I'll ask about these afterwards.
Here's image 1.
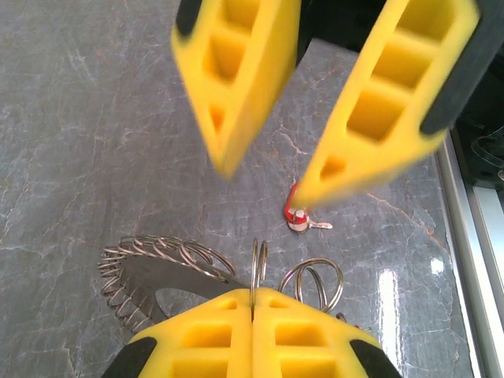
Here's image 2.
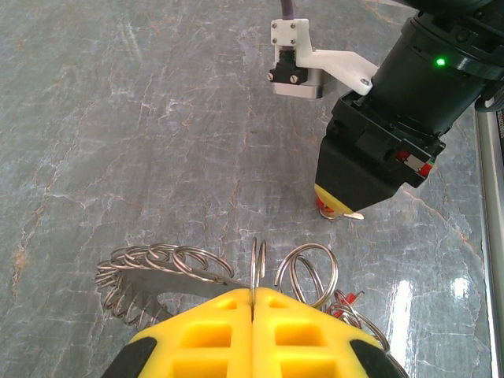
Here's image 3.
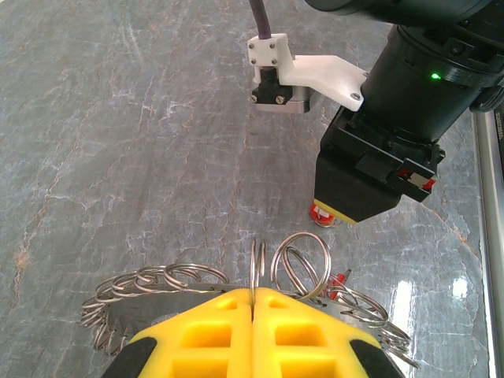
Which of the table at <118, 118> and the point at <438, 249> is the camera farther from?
I think the table at <118, 118>.
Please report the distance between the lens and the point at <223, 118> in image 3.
The point at <223, 118> in image 3 sits about 34.9 centimeters away.
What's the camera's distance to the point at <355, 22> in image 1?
Its depth is about 11.5 centimeters.
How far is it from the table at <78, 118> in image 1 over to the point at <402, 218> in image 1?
Around 36.4 centimeters, point to point.
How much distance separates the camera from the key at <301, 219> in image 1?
Close to 27.8 centimeters.
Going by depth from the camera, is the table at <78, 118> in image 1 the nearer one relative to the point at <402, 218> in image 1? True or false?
false
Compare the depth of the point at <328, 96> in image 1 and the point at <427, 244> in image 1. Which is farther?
the point at <328, 96> in image 1
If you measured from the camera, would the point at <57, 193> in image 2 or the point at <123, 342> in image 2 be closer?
Going with the point at <123, 342> in image 2.
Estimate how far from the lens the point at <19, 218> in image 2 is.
The depth is 26.8 centimeters.
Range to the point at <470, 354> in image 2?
21.7 centimeters.
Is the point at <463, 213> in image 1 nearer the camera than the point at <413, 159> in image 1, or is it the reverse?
Pretty sure it's the point at <413, 159> in image 1.
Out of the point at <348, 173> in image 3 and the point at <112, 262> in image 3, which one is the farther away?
the point at <112, 262> in image 3
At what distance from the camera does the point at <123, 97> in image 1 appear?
About 38.1 centimeters from the camera.
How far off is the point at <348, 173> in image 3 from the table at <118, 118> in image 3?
approx 26.4 centimeters
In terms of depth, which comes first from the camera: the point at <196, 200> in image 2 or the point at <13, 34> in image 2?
The point at <196, 200> in image 2 is closest.
